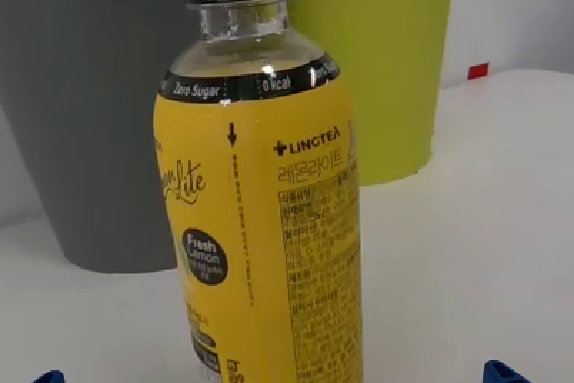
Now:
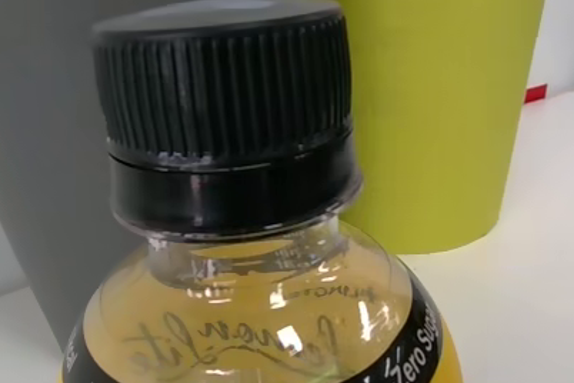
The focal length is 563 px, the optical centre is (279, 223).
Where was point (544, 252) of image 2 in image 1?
[461, 181]
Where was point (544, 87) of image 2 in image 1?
[486, 65]
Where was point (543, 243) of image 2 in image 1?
[461, 175]
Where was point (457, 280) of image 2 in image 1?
[388, 202]
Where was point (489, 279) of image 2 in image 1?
[413, 200]
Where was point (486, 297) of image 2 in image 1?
[408, 211]
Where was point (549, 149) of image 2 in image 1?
[481, 111]
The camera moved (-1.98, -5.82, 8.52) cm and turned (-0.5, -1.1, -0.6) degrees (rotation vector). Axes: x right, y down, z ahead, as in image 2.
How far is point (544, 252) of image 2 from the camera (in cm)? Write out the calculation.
Same point in image 1: (461, 181)
Lens distortion: small
Corrected for the turn = (461, 181) rotated by (0.5, 1.1, 0.6) degrees = (474, 178)
Disparity in y = 178 - 252 = -74 px
Pixels from centre = 178 - 223 = -45 px
Depth = (focal length * move down - pixels from centre * move ahead) / disparity = (563 * (-5.82) - (-45) * 8.52) / (-74) = (-3276.66 - (-383.4)) / (-74) = -2893.26 / (-74) = 39.1 cm
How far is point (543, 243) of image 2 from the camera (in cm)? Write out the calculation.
Same point in image 1: (461, 175)
Lens distortion: small
Corrected for the turn = (461, 175) rotated by (0.5, 1.1, 0.6) degrees = (474, 172)
Disparity in y = 172 - 243 = -71 px
Pixels from centre = 172 - 223 = -51 px
Depth = (focal length * move down - pixels from centre * move ahead) / disparity = (563 * (-5.82) - (-51) * 8.52) / (-71) = (-3276.66 - (-434.52)) / (-71) = -2842.14 / (-71) = 40.0 cm
